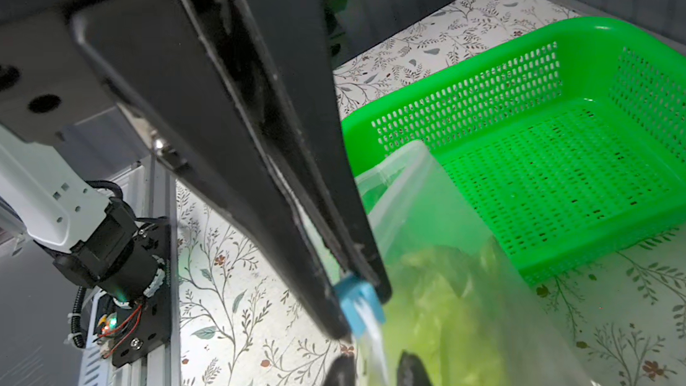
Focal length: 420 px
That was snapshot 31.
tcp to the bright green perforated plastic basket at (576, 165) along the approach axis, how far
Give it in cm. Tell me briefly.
Around 34.7 centimeters forward.
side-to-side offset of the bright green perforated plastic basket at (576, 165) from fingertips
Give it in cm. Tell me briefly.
It comes to 23.0 centimeters right.
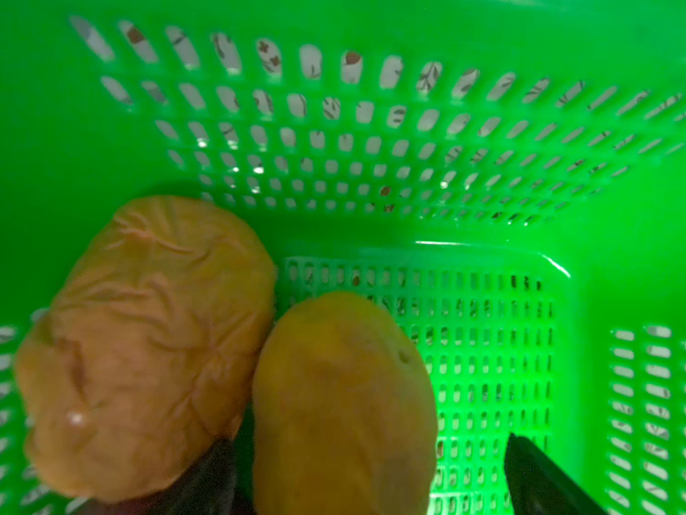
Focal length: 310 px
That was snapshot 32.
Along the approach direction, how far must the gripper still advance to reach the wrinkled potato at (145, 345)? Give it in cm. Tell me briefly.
The wrinkled potato at (145, 345): 0.9 centimeters.
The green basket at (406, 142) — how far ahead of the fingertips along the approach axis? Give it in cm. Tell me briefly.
Estimated 4.1 centimeters.
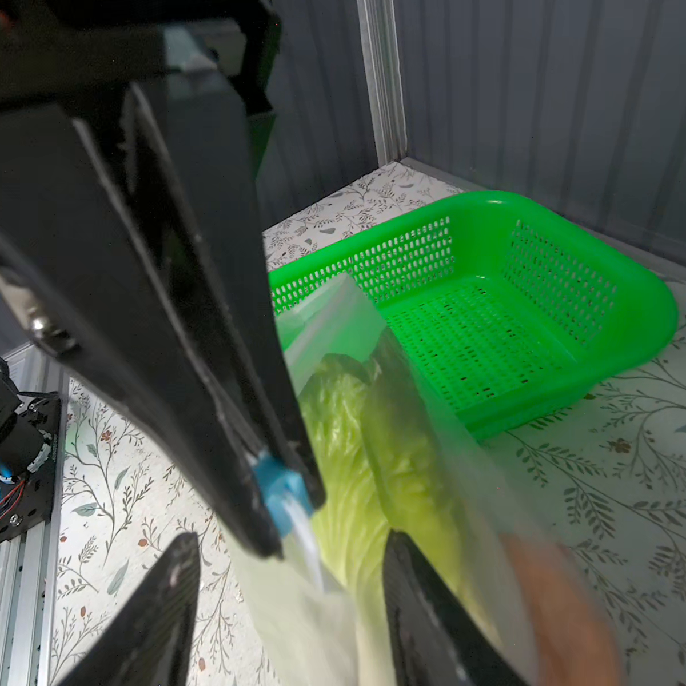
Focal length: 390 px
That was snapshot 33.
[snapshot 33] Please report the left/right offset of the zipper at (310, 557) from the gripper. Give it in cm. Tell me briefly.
0.4 centimeters right, roughly.
